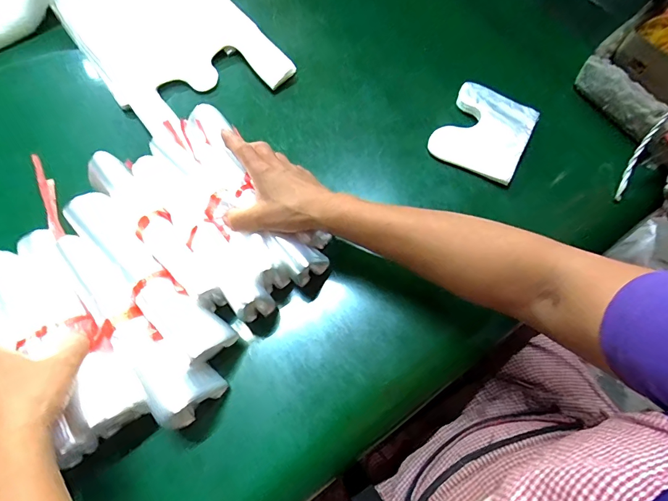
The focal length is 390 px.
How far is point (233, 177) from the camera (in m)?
0.40
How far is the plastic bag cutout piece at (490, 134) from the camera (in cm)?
49.0
